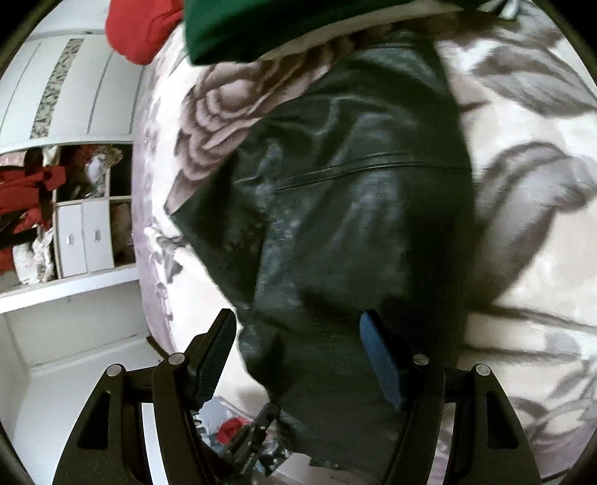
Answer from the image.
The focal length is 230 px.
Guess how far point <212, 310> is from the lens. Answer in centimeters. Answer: It's roughly 41.9 cm from the lens.
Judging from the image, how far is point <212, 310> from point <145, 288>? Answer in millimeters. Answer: It comes to 512 mm.
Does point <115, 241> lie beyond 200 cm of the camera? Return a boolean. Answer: false
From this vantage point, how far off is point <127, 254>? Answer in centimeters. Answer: Its depth is about 121.9 cm.
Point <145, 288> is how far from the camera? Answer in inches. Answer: It's 28.5 in away.
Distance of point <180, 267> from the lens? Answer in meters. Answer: Maybe 0.484 m.
